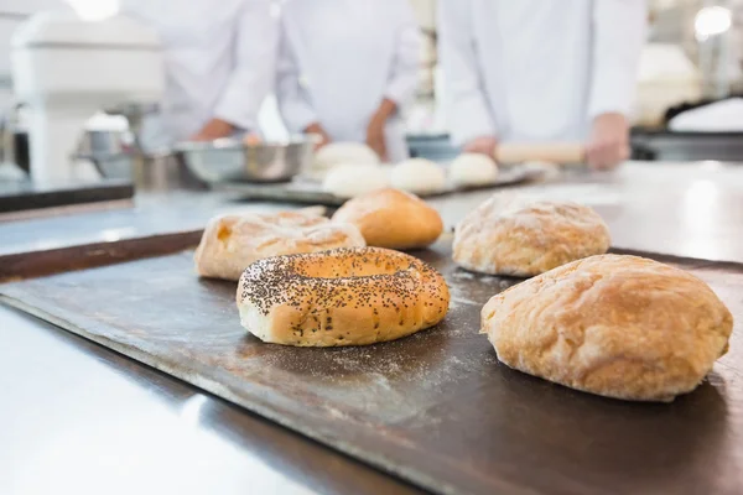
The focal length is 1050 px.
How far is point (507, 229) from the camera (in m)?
1.501
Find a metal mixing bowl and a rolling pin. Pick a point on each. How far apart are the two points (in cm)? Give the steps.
Metal mixing bowl: at (247, 160), depth ≈ 211.8 cm
Rolling pin: at (540, 152), depth ≈ 243.1 cm
Offset in the image plane ≈ 64.3 cm
Depth offset = 243.1 - 211.8 = 31.3 cm
Distance = √(offset in the image plane² + depth offset²) = √(64.3² + 31.3²) = 71.5 cm
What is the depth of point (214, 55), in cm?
288.5
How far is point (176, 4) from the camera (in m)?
2.801
